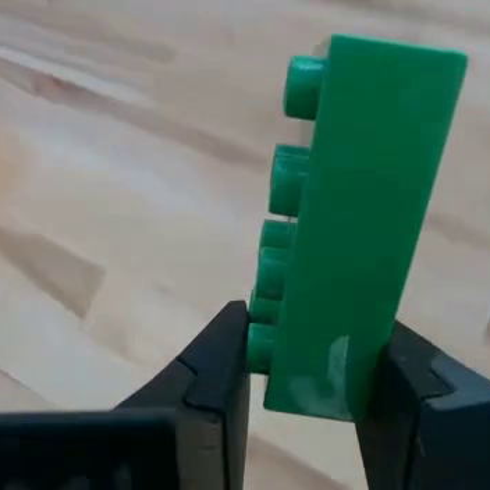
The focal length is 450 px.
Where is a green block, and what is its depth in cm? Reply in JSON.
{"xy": [376, 92], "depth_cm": 6.8}
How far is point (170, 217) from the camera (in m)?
0.253
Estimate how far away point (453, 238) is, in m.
0.210
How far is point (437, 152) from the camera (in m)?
0.069
